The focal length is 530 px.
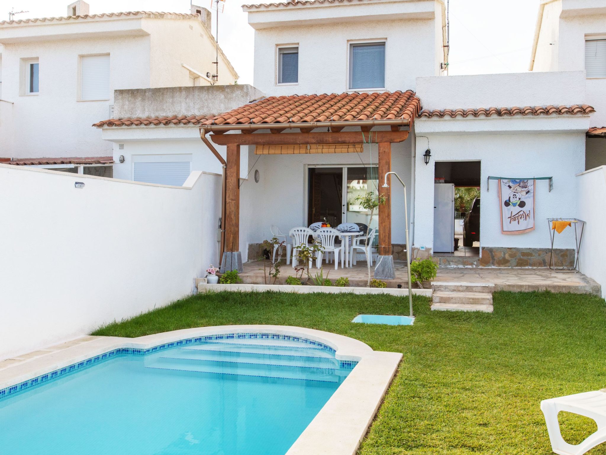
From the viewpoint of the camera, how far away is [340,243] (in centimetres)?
1486

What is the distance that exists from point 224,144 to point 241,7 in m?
5.37

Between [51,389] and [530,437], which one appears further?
[51,389]

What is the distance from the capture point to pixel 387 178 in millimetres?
11570

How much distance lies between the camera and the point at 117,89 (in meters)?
16.0

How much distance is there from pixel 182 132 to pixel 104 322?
263 inches

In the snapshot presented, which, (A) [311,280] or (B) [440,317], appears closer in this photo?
(B) [440,317]

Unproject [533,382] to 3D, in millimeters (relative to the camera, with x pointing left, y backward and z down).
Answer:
(-2452, -5633, 1647)

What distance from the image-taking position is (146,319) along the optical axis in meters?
8.92

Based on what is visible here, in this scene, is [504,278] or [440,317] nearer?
[440,317]

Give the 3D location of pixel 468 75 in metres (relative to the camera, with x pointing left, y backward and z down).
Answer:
(-4.02, -12.84, -3.67)

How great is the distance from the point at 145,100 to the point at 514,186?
9.92 m

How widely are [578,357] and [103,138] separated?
12.5 meters

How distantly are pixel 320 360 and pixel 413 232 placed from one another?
22.4ft

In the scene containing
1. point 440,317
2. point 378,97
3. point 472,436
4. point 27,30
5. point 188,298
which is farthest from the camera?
point 27,30

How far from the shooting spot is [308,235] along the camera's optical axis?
12.7 metres

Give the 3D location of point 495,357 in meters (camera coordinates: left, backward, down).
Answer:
(-2.40, -6.61, 1.62)

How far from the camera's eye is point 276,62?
51.2ft

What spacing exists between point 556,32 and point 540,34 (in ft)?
10.1

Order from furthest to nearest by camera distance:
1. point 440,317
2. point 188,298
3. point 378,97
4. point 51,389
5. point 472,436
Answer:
point 378,97, point 188,298, point 440,317, point 51,389, point 472,436

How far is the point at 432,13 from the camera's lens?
14.2 meters

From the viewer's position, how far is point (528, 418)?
4.67m

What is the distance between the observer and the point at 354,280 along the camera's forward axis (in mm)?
11070
